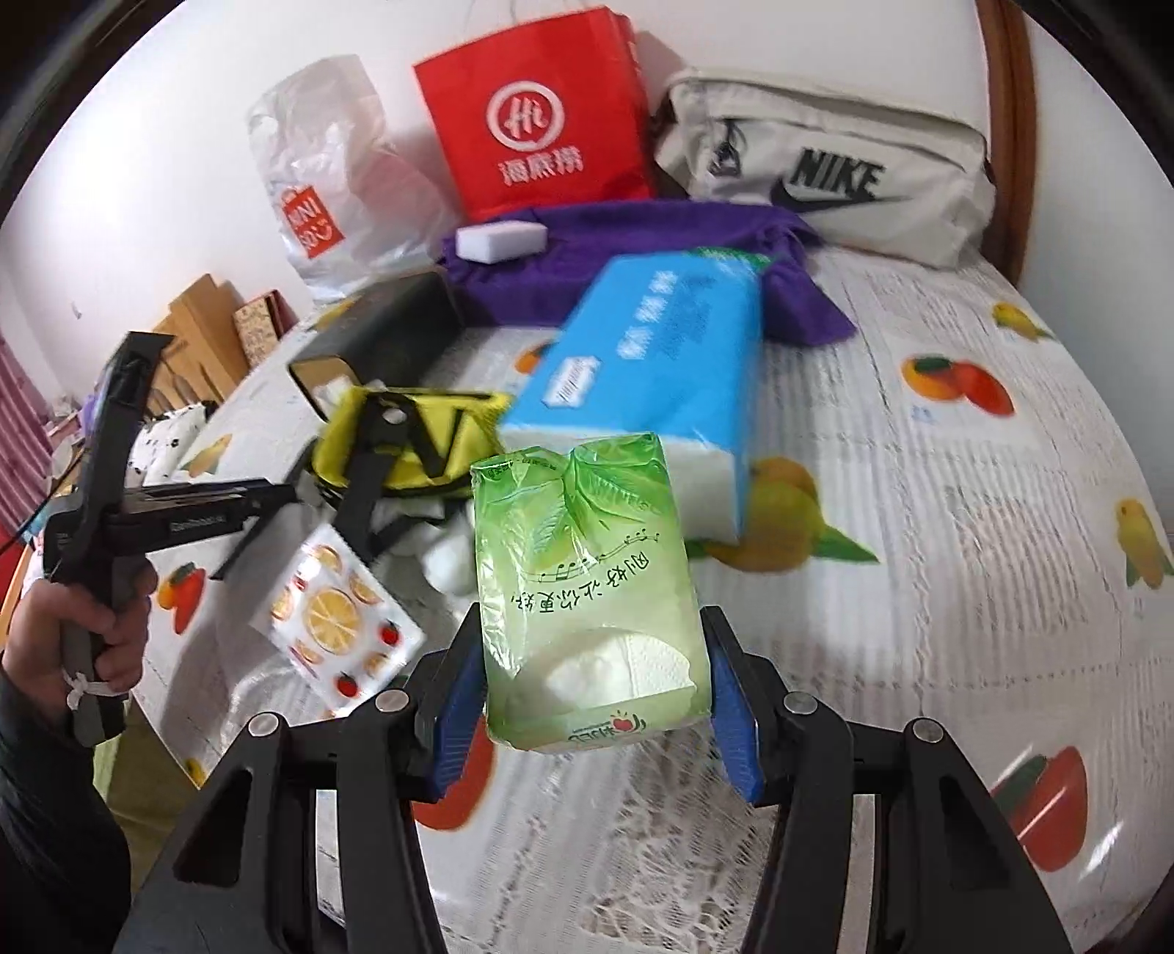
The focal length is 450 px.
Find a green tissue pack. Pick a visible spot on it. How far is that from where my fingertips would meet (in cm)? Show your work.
Where the fingertips would meet: pixel (600, 623), depth ≈ 12.9 cm
Green tissue pack: pixel (587, 588), depth ≈ 9.9 cm
Ahead = object depth − fingertip depth = 9.9 − 12.9 = -3.0 cm
Right of the fingertips ≈ -0.3 cm
Down from the fingertips ≈ -1.7 cm
Distance = √(ahead² + right² + down²) = √((-3.0)² + (-0.3)² + (-1.7)²) = 3.5 cm
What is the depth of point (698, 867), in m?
0.101
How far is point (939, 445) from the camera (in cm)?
18.2
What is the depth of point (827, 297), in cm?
25.6
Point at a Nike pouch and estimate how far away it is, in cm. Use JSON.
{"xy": [828, 184], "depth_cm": 30.0}
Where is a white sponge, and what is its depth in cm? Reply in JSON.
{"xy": [502, 239], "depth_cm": 37.8}
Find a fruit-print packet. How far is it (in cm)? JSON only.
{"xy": [337, 624], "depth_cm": 15.7}
